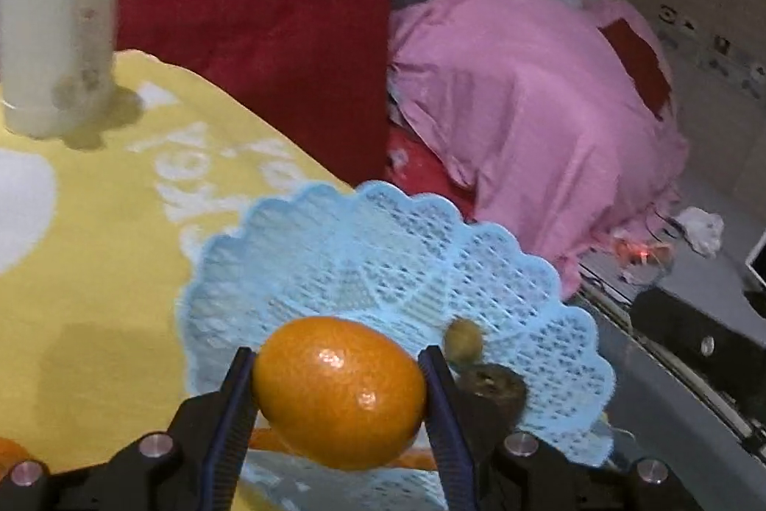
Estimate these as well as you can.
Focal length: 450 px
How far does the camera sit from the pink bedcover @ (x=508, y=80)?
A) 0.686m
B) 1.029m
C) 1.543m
B)
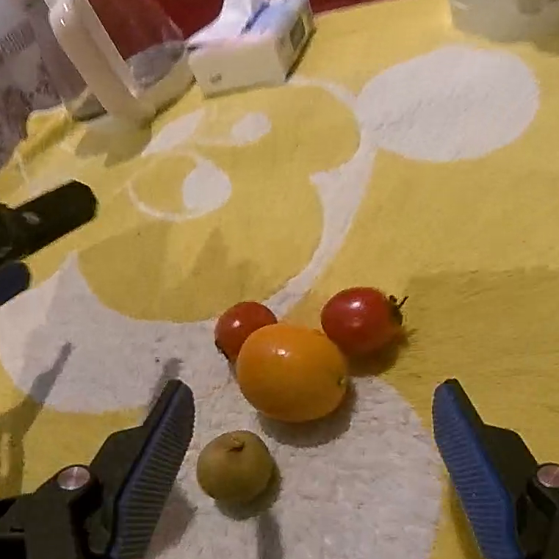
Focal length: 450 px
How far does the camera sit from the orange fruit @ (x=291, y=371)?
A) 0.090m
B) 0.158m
B)
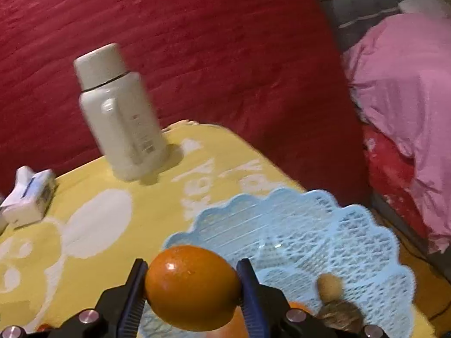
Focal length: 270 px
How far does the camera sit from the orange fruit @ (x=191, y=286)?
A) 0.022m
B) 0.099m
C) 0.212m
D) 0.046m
B)
